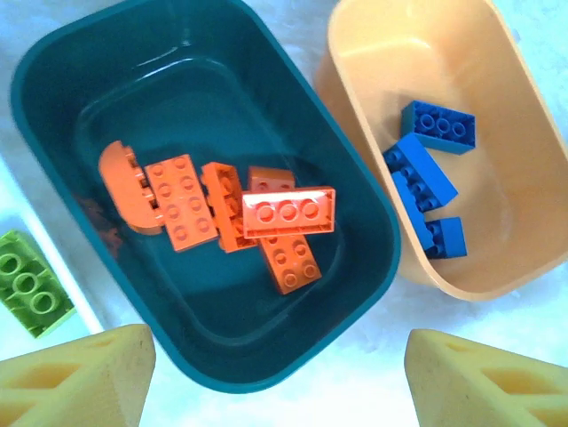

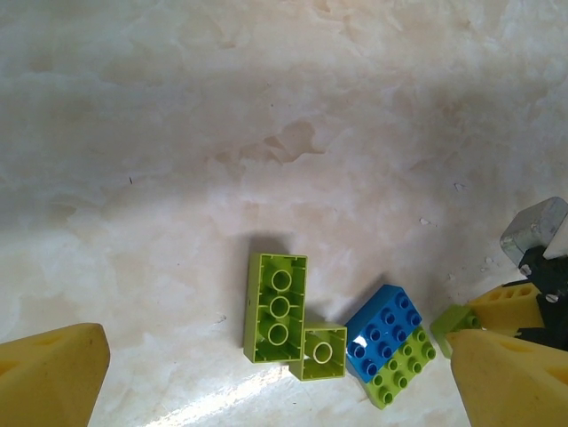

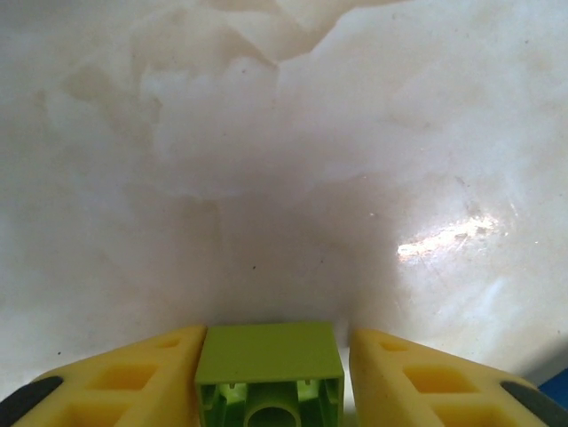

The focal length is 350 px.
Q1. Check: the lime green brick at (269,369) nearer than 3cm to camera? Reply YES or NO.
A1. NO

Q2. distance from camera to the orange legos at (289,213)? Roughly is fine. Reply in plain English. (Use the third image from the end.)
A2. I'd estimate 25cm.

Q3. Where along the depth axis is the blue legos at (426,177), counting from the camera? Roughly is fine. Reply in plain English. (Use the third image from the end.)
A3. About 28cm.

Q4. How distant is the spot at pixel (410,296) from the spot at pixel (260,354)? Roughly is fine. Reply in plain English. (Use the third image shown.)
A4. Somewhere around 4cm.

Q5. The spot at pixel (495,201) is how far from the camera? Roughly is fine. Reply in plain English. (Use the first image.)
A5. Its depth is about 32cm.

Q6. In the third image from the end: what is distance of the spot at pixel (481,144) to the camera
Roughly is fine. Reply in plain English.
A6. Depth: 33cm.

